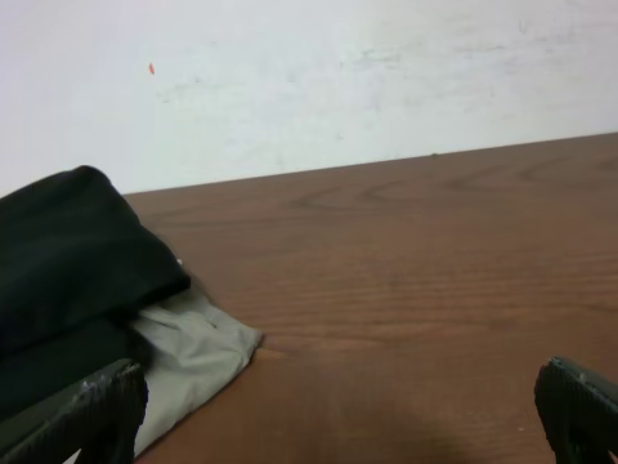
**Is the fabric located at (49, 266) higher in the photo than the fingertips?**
yes

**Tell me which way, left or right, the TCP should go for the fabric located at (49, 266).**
left

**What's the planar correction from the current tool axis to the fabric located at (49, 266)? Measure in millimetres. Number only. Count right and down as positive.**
(-179, 57)

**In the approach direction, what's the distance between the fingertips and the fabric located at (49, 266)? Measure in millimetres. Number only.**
147

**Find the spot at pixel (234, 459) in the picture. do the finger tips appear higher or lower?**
higher

